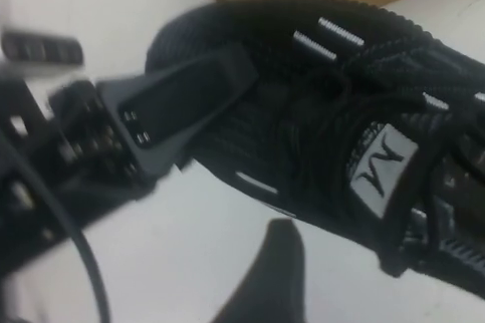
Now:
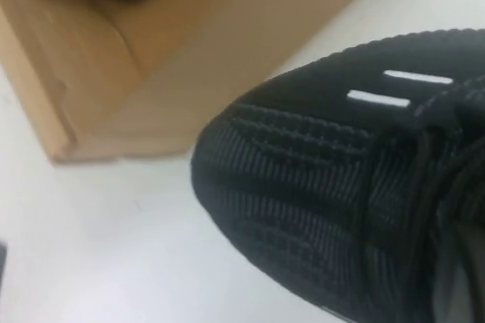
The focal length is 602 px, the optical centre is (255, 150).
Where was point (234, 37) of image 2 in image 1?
out of view
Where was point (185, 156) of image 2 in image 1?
hidden
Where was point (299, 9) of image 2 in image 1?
out of view
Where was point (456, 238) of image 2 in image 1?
on the gripper
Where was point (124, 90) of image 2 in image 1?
out of view
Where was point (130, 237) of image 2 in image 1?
hidden
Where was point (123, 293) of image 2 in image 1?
hidden
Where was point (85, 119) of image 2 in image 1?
out of view
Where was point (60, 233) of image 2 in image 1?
hidden
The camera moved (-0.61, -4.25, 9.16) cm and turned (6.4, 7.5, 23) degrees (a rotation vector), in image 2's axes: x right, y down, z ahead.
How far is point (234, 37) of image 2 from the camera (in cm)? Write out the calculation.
Match in image 1: out of view, so can't triangulate
Estimated depth ≈ 33.8 cm
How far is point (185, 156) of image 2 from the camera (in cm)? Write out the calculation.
Match in image 1: hidden, so can't triangulate
Estimated depth ≈ 48.3 cm
